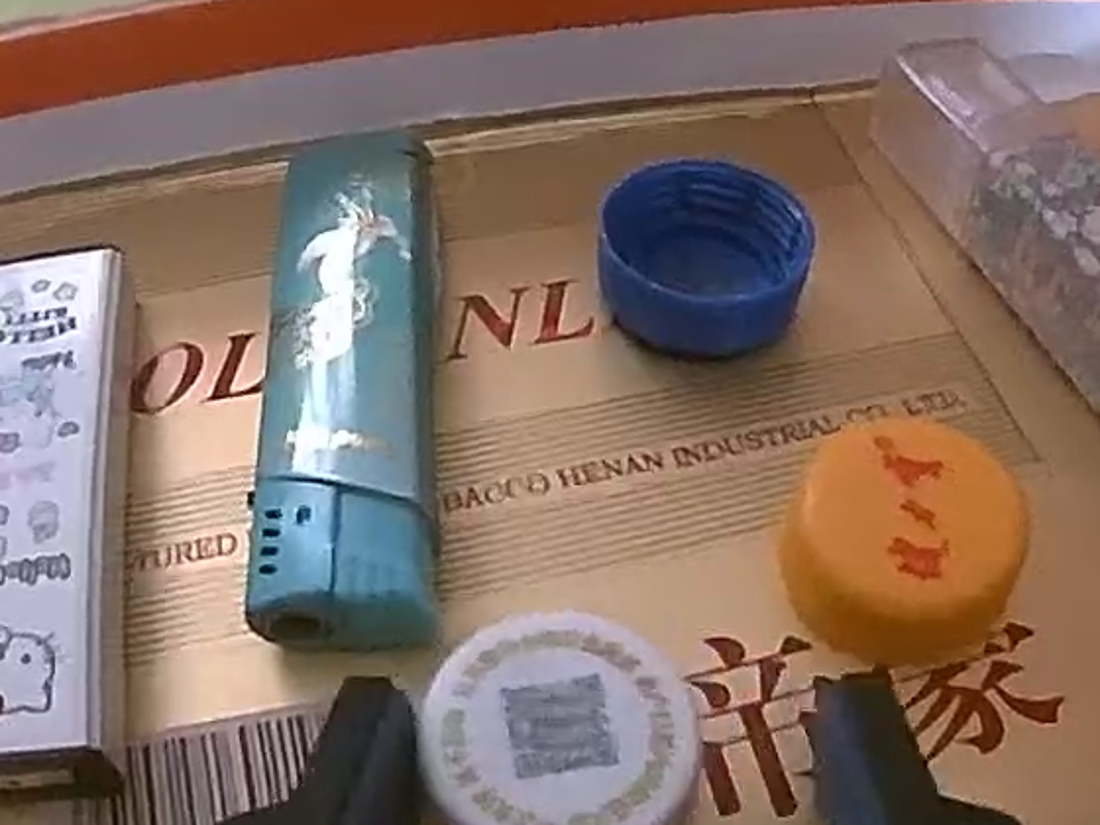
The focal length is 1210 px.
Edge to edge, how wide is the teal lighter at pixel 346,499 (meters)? About 0.021 m.
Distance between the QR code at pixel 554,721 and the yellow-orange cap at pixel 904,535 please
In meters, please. About 0.046 m.
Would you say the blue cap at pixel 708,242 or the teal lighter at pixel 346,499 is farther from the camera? The blue cap.
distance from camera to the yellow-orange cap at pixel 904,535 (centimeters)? About 13.5 cm.
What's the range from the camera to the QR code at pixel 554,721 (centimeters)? About 11.8 cm.
